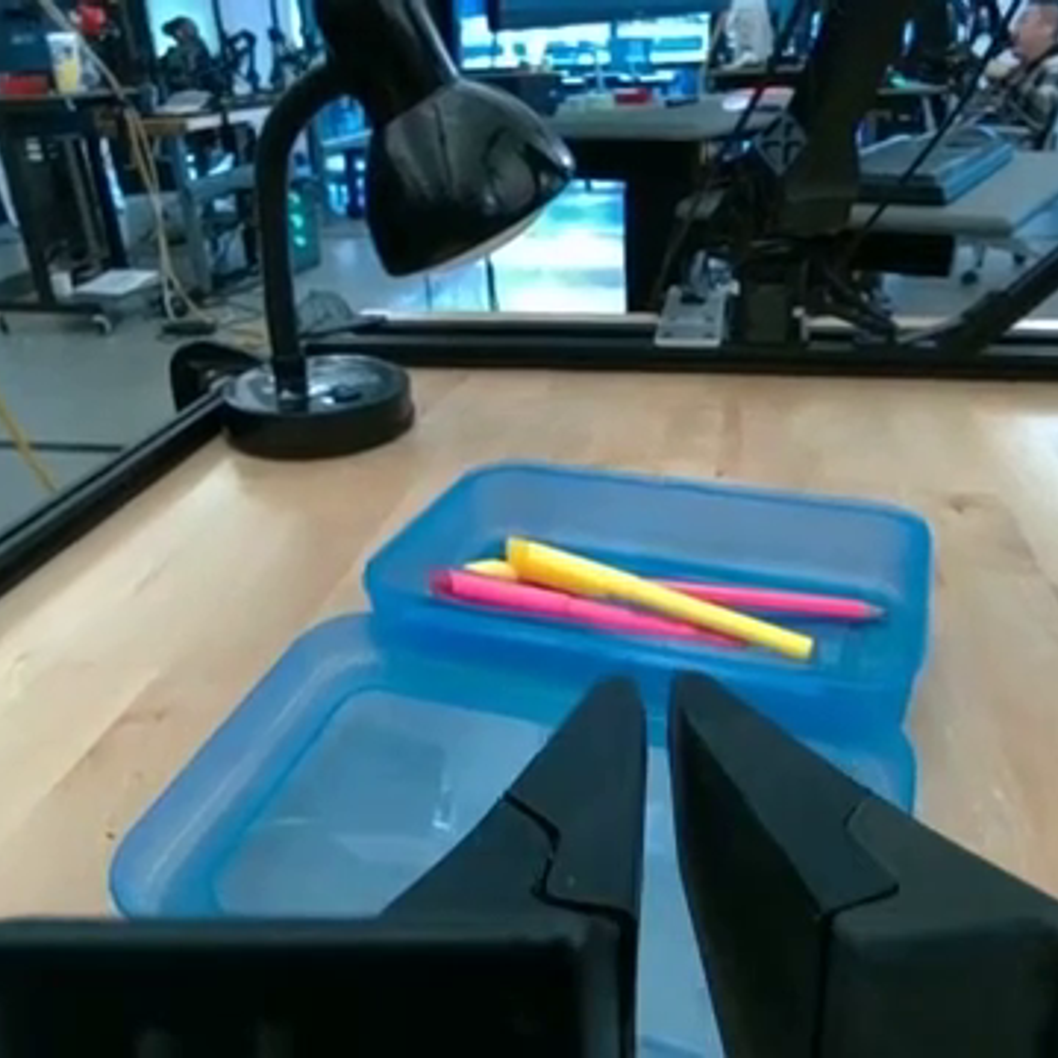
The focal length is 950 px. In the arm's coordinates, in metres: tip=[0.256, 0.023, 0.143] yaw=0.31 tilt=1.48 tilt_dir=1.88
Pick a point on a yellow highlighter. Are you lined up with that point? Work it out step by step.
Yellow highlighter: pixel (542, 562)
Spot straight below the gripper: below the image
Error right in the image ≈ -0.021 m
Error up in the image ≈ 0.292 m
Image right, in the arm's axes = (cos(yaw), sin(yaw)) = (cos(0.31), sin(0.31)) = (0.952, 0.305)
Image up, in the arm's axes = (-sin(yaw), cos(yaw)) = (-0.305, 0.952)
Move = error right × image right + error up × image up = -0.021 × (0.952, 0.305) + 0.292 × (-0.305, 0.952) = (-0.109, 0.272) m
Target = tip + move = (0.256, 0.023) + (-0.109, 0.272) = (0.147, 0.295) m
Distance to move = √((-0.109)² + 0.272²) = 0.293 m
Lined up (within 0.02 m)? 0.293 ≥ 0.02, so no
